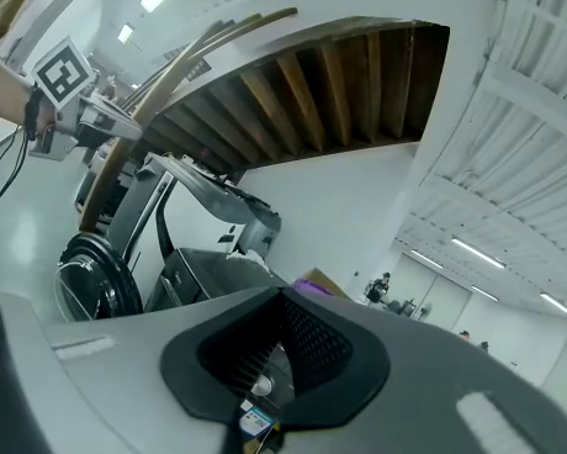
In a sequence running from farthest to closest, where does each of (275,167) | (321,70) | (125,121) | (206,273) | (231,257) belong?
1. (275,167)
2. (321,70)
3. (231,257)
4. (206,273)
5. (125,121)

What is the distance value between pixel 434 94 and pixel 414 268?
19.839 feet

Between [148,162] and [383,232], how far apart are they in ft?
6.621

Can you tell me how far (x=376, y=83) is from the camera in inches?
39.30

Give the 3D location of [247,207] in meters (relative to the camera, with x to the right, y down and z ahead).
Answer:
(-0.220, -0.113, 1.105)

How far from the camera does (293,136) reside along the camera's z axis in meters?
1.717

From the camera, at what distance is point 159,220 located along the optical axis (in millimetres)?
825

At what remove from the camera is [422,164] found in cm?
160.9

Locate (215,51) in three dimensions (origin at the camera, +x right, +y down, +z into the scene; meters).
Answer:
(-0.559, -1.377, 1.040)

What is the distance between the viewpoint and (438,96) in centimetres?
82.7

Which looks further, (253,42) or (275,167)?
(275,167)

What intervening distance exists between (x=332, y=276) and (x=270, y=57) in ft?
5.921

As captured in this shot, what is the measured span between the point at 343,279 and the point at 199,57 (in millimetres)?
2366

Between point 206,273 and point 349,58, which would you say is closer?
point 206,273

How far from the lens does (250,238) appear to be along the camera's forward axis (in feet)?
4.908

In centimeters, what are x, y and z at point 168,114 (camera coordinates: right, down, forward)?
(-101.0, -94.3, 127.1)

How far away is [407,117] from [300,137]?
1084mm

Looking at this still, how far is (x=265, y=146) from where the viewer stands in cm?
179.6

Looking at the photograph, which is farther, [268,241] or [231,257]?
[268,241]

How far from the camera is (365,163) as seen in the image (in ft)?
5.604

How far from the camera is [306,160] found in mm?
1956

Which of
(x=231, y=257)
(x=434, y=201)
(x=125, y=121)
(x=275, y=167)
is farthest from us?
(x=434, y=201)

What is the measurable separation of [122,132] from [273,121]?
141.6 centimetres
